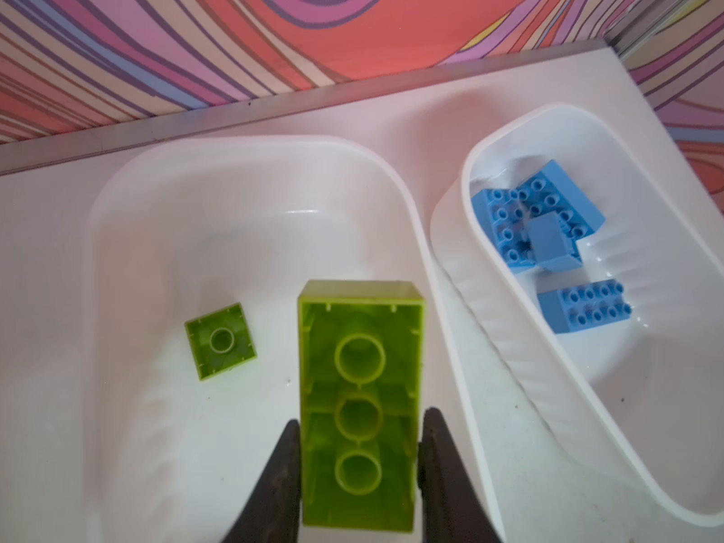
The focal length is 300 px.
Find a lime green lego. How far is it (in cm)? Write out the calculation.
Pixel: (360, 319)
Edges: (300, 401), (418, 407)
Size in the image = √((418 − 300)² + (407 − 401)²) = 118 px
Actual size ≈ 3.0 cm
Distance = focal length × actual size ÷ size in the image = 300 × 3.0 ÷ 118 = 7.6 cm
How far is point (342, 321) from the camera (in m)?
0.077
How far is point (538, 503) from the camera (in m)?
0.213
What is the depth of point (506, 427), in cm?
22.2
